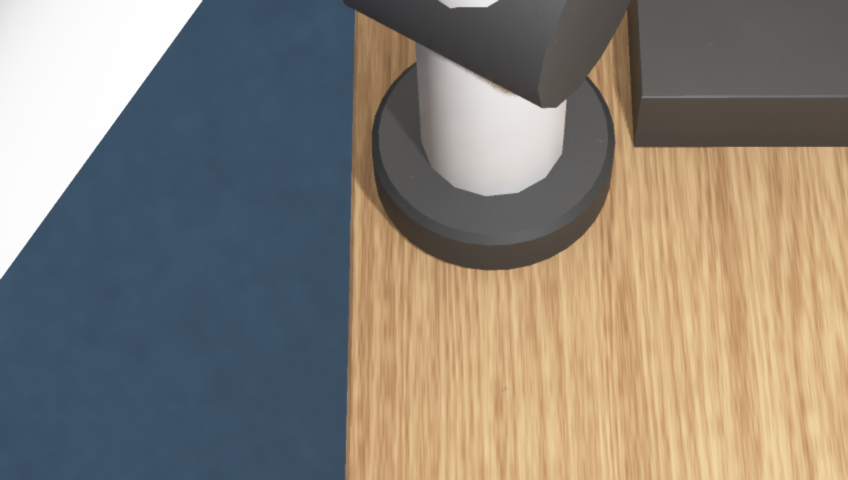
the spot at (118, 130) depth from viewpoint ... 199.4 cm
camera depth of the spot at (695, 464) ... 82.3 cm
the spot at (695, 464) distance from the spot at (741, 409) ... 3.7 cm
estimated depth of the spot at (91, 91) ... 43.1 cm
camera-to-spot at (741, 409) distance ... 83.5 cm
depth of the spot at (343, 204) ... 193.7 cm
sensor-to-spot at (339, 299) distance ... 188.0 cm
